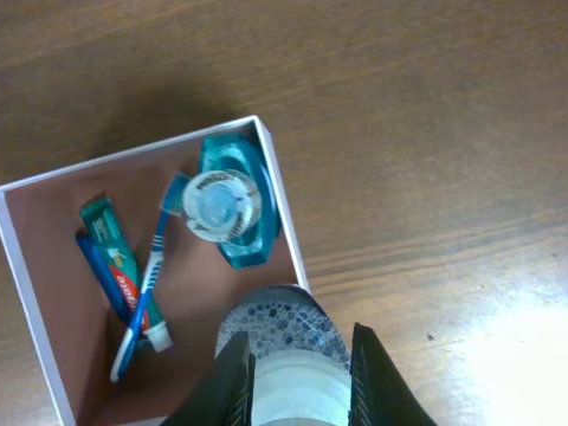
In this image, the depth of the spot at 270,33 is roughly 329 mm.
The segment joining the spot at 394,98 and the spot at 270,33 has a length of 120 mm.
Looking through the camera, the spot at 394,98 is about 327 mm away.
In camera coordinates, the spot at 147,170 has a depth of 341 mm.
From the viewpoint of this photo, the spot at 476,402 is 345 mm away.
